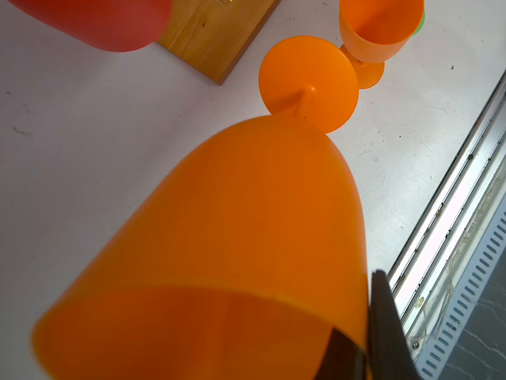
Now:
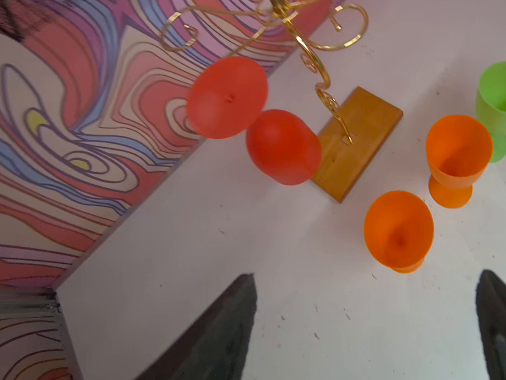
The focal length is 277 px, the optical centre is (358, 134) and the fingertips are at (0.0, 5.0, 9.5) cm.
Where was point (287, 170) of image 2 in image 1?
[95, 20]
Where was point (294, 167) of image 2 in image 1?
[112, 17]
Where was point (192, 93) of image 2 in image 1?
out of view
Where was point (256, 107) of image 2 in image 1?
out of view
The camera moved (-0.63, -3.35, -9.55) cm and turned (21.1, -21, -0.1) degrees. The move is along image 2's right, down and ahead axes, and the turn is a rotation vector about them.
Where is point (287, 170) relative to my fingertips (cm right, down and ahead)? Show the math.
Match in image 1: (95, 20)
Lens distortion: small
Without the rotation = (95, 20) rotated by (-21.1, 21, 0.1) degrees = (253, 140)
Shift in x = 253 − 287 = -34 px
Pixels from centre = 253 − 358 = -105 px
Depth = (focal length × move right − pixels from centre × move ahead) / shift = (277 × (-0.63) − (-105) × (-9.55)) / (-34) = (-174.51 − 1002.75) / (-34) = -1177.26 / (-34) = 34.6 cm
Right of the camera ≈ -8.9 cm
Down from the camera ≈ 4.3 cm
Offset = (right, down, depth) − fingertips = (-8.9, 4.3, 34.6) − (0.0, 5.0, 9.5) = (-8.9, -0.7, 25.1) cm
If I closed now, would that point be between the fingertips? no
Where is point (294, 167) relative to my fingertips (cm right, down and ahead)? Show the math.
Match in image 1: (112, 17)
Lens distortion: small, but non-square pixels can throw off triangulation
Estimated depth ≈ 34.3 cm
Right of the camera ≈ -8.0 cm
Down from the camera ≈ 3.9 cm
Offset = (right, down, depth) − fingertips = (-8.0, 3.9, 34.3) − (0.0, 5.0, 9.5) = (-8.0, -1.1, 24.8) cm
If I closed now, would that point be between the fingertips? no
